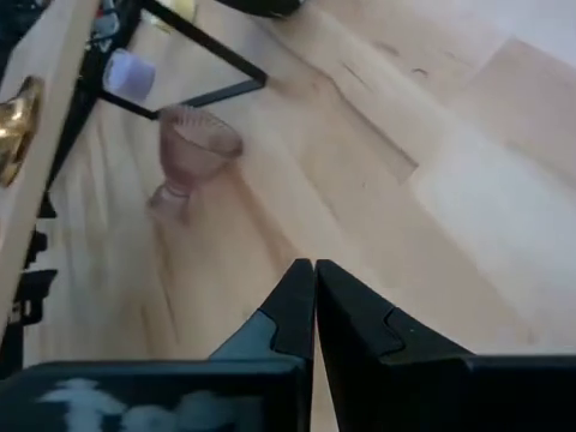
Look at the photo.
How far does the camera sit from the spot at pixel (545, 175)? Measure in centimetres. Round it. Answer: 18 centimetres, roughly.
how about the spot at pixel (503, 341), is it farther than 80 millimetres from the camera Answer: Yep
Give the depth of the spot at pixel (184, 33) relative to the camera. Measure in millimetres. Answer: Estimated at 268 millimetres.
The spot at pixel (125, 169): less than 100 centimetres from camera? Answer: Yep
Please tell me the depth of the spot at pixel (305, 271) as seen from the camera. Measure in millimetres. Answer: Maybe 97 millimetres.
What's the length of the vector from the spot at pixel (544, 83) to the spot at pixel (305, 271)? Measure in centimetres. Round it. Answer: Straight line: 17 centimetres.
